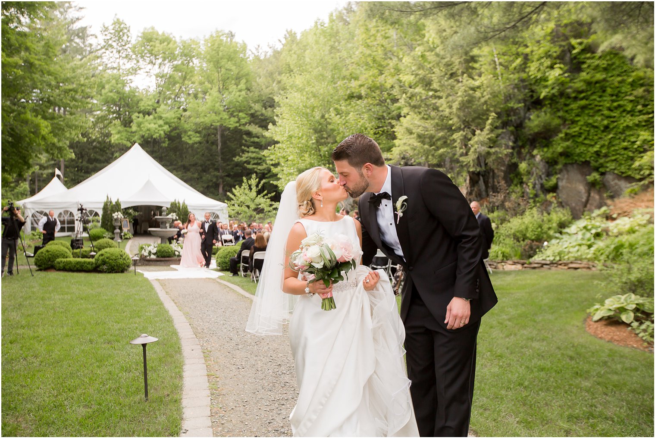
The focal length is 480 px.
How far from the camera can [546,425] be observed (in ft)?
13.3

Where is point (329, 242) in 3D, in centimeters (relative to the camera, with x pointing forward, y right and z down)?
(279, 1, 13)

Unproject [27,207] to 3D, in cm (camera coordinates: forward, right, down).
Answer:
(1997, -1238, -47)

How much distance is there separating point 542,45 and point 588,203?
5.60 metres

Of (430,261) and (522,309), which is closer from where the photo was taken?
(430,261)

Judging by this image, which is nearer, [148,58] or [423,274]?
[423,274]

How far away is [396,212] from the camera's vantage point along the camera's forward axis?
2.81 metres

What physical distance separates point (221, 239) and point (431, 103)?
10429 mm

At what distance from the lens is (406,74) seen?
55.8 ft

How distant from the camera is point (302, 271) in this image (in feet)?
9.13

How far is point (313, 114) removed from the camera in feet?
72.6

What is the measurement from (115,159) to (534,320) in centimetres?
1692

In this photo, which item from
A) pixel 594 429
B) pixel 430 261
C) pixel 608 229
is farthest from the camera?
pixel 608 229

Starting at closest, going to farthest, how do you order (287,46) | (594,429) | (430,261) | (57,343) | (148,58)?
(430,261)
(594,429)
(57,343)
(148,58)
(287,46)

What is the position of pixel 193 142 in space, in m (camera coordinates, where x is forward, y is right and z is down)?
(18.93, -5.24, -2.99)

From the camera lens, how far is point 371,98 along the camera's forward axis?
21345 mm

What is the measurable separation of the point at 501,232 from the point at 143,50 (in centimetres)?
1484

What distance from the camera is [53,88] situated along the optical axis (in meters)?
14.8

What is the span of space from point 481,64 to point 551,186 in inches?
192

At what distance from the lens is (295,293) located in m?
3.03

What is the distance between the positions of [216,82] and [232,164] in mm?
3615

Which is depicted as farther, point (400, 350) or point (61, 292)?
point (61, 292)

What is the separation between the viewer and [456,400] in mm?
2720
